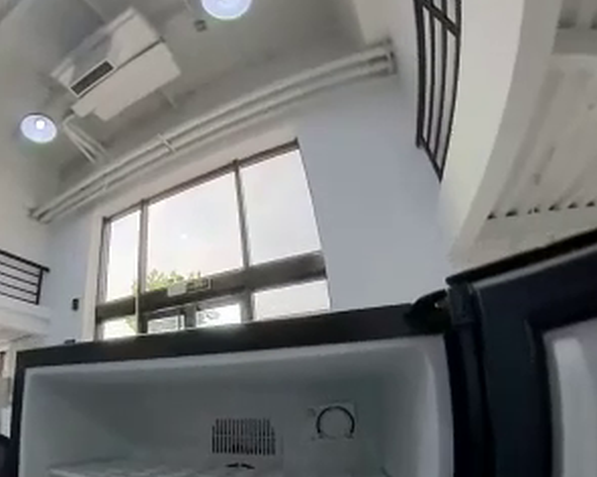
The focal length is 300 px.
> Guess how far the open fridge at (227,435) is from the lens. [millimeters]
347 millimeters
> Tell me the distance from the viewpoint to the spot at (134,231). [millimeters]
4621 millimeters
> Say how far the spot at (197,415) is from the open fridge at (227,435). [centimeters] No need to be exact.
5 centimeters
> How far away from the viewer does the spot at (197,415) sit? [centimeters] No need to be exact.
36 centimeters
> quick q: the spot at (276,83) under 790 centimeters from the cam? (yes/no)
yes
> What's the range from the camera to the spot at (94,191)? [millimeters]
4574 millimeters
